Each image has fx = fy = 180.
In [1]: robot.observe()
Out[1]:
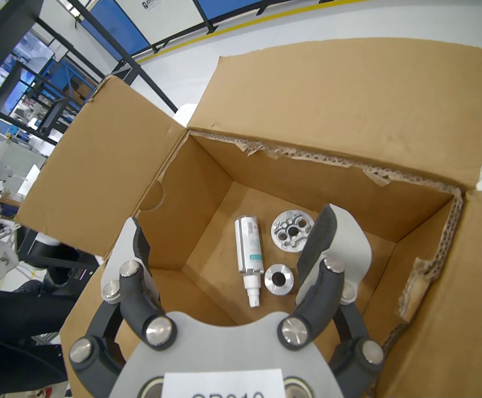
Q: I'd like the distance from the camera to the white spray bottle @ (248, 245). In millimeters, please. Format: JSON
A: {"result_mm": 284}
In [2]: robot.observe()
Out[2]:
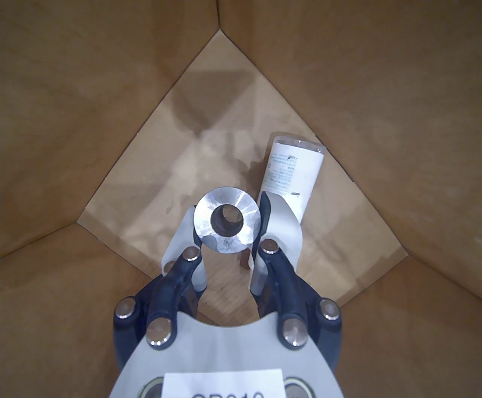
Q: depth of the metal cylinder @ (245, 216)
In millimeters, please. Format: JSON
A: {"result_mm": 100}
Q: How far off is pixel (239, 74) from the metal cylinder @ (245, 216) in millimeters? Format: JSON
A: {"result_mm": 122}
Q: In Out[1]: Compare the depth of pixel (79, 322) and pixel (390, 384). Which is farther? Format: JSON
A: {"result": "pixel (79, 322)"}
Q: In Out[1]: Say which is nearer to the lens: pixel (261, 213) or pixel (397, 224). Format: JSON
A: {"result": "pixel (397, 224)"}
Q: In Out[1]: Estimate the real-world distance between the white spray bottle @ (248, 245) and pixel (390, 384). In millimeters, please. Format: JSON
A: {"result_mm": 206}
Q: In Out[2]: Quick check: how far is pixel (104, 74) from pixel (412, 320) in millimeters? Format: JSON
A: {"result_mm": 294}
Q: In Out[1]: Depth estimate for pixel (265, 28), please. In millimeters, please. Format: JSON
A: {"result_mm": 1765}
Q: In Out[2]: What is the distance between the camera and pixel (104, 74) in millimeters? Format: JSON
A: {"result_mm": 82}
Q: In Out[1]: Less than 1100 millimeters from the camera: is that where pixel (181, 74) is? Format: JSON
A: {"result": false}
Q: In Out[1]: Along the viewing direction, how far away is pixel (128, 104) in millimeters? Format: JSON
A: {"result_mm": 226}
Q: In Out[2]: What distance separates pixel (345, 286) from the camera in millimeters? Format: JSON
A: {"result_mm": 206}
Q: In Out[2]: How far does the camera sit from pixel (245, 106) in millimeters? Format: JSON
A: {"result_mm": 152}
